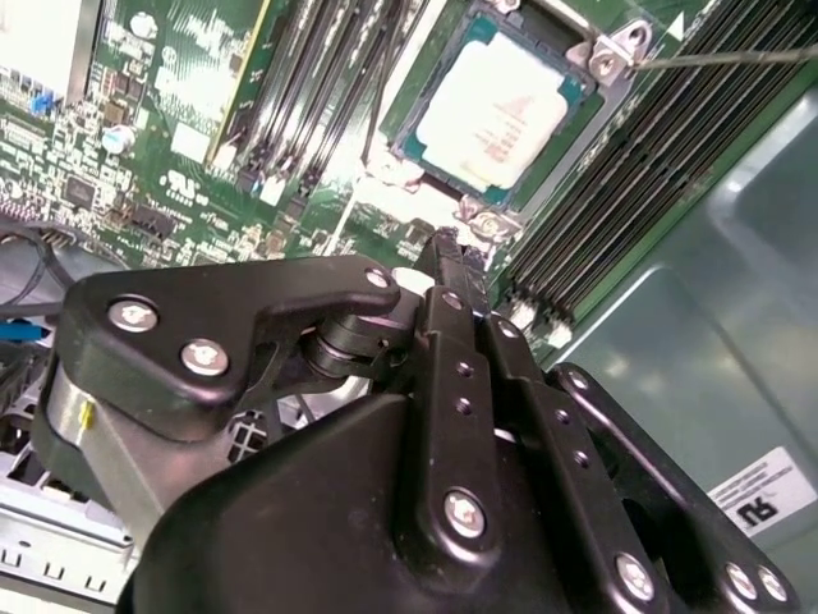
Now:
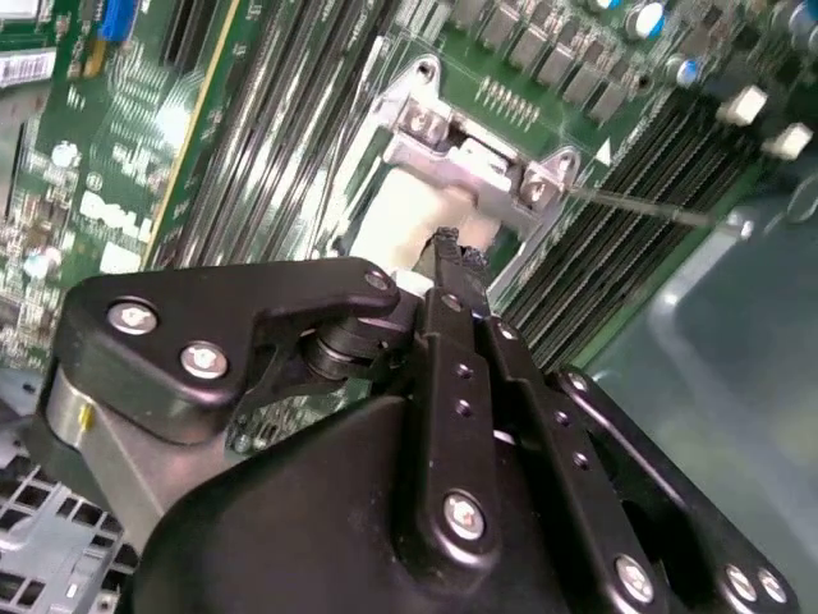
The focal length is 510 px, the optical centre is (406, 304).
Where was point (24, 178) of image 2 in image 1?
[104, 50]
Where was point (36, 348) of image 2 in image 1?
[108, 230]
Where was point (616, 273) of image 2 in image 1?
[678, 159]
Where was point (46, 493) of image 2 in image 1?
hidden
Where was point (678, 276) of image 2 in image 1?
[741, 166]
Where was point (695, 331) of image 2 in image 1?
[759, 214]
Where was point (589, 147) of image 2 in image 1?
[662, 21]
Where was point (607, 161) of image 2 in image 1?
[680, 36]
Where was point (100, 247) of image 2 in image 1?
[171, 127]
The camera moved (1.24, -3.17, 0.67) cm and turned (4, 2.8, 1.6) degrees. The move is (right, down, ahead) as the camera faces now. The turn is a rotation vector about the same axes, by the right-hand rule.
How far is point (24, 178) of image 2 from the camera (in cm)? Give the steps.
Match in image 1: (104, 50)
Lens distortion: small
Without the rotation = (104, 50) rotated by (-4, -2.8, -1.6) degrees = (73, 95)
Shift in y = 95 - 178 = -83 px
Pixels from centre = 95 - 304 = -209 px
Depth = (focal length * move down - pixels from centre * move ahead) / shift = (510 * (-3.17) - (-209) * 0.67) / (-83) = (-1616.7 - (-140.03)) / (-83) = -1476.67 / (-83) = 17.8 cm
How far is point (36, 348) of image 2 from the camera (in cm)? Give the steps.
Match in image 1: (108, 230)
Lens distortion: small
Without the rotation = (108, 230) rotated by (-4, -2.8, -1.6) degrees = (74, 273)
Shift in y = 273 - 348 = -75 px
Pixels from centre = 273 - 304 = -31 px
Depth = (focal length * move down - pixels from centre * move ahead) / shift = (510 * (-3.17) - (-31) * 0.67) / (-75) = (-1616.7 - (-20.77)) / (-75) = -1595.93 / (-75) = 21.3 cm
